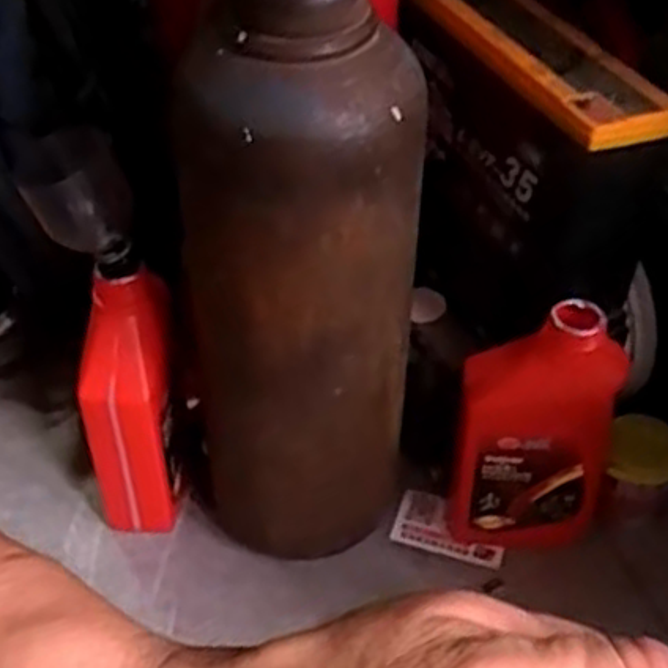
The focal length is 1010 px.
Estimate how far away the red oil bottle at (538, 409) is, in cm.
73.5
